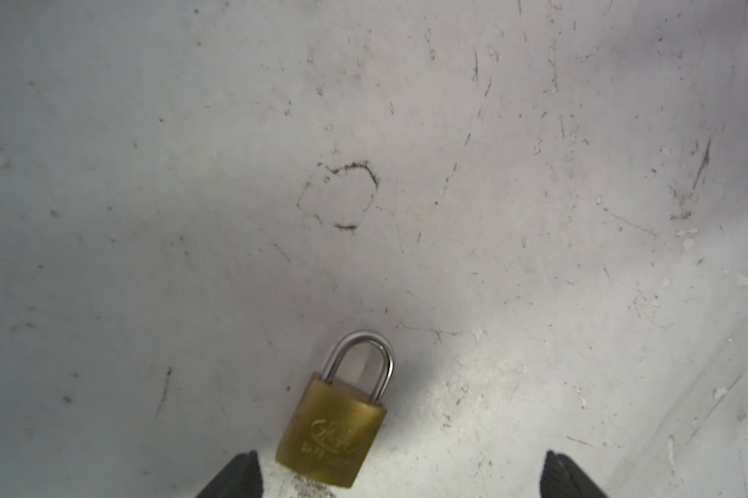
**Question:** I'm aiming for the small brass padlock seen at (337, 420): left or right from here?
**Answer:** For the small brass padlock seen at (337, 420), it's left.

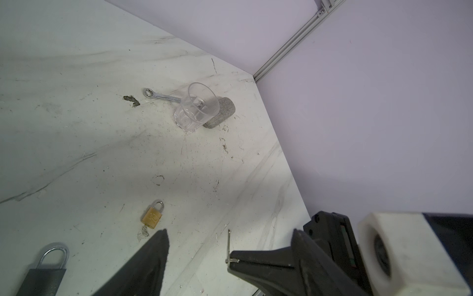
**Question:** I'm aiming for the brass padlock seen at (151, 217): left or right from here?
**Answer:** For the brass padlock seen at (151, 217), it's left.

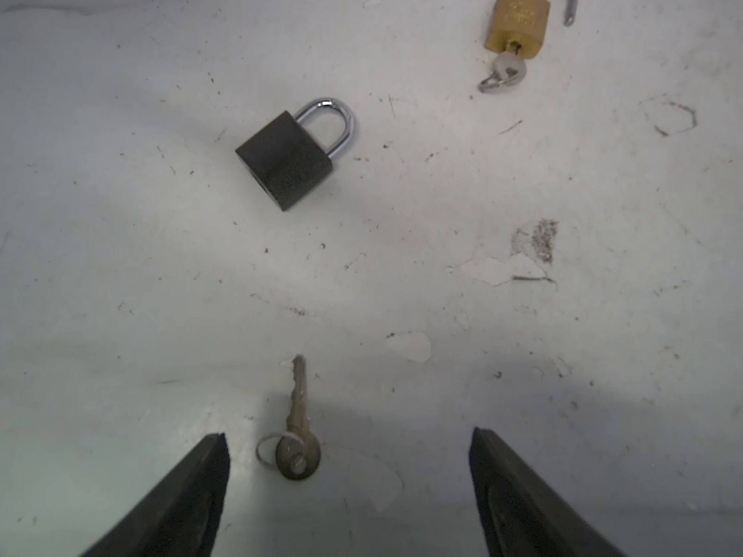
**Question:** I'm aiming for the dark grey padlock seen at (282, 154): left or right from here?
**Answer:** For the dark grey padlock seen at (282, 154), it's left.

